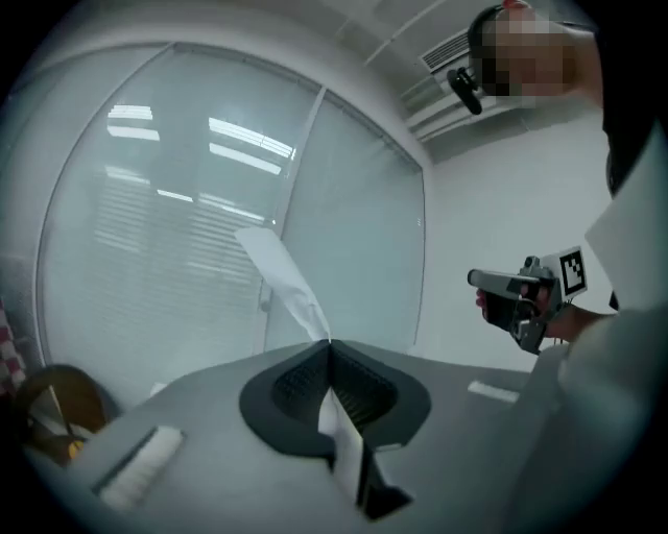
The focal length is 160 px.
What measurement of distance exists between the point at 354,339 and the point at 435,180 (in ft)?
5.470

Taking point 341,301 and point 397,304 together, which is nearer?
point 341,301

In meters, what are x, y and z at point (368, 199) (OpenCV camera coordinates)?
(0.202, -0.386, 0.856)

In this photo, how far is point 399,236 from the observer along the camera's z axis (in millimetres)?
1003

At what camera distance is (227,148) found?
0.440 m

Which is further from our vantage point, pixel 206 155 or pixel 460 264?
pixel 460 264

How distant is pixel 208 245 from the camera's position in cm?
42.7

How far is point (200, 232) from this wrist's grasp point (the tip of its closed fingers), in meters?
0.555

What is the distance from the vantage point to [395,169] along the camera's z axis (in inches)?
40.95

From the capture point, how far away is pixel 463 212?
3.476 ft

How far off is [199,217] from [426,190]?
5.389 feet

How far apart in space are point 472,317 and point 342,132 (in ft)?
4.769

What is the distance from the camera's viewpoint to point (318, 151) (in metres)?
0.677

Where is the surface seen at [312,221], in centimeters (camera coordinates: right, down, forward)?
(-9.1, -19.2, 65.5)

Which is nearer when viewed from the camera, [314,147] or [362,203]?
[314,147]

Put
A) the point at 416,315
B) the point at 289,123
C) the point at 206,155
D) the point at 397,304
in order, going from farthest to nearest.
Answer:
the point at 416,315 > the point at 397,304 > the point at 289,123 > the point at 206,155

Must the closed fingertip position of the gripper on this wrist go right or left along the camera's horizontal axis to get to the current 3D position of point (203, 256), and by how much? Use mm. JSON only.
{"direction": "left", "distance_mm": 425}

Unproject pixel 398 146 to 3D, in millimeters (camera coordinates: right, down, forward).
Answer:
(524, -981, 1050)

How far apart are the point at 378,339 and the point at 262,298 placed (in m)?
0.683

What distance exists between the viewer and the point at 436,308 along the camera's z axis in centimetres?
107.0

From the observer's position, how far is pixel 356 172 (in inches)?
32.03

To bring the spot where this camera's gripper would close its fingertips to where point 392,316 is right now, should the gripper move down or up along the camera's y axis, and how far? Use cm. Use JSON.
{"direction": "down", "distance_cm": 26.3}

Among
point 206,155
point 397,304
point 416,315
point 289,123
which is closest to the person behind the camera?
point 206,155

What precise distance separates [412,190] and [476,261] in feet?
2.479

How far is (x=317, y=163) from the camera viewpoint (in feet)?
2.209

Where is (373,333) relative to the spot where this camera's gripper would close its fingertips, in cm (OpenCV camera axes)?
(21.2, 32.2, 71.9)

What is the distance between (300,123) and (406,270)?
108.3cm
